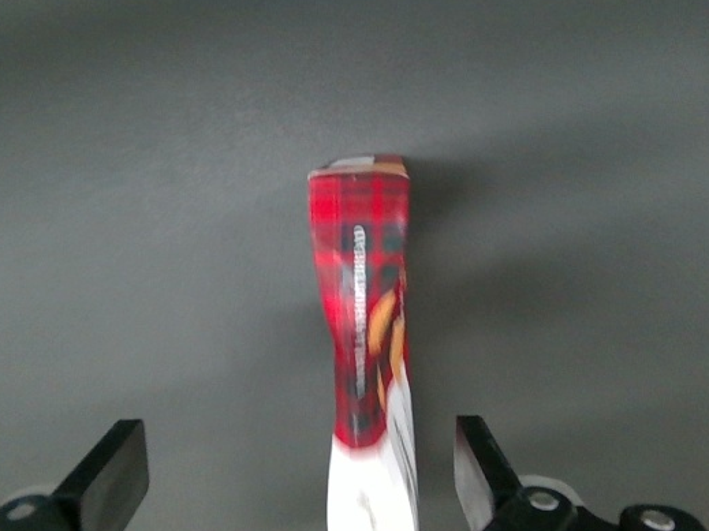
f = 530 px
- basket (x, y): basket not found
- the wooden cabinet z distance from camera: not in frame
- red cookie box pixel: x=368, y=325
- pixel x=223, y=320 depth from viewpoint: 13.2 inches
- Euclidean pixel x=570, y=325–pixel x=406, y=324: 4.0 inches
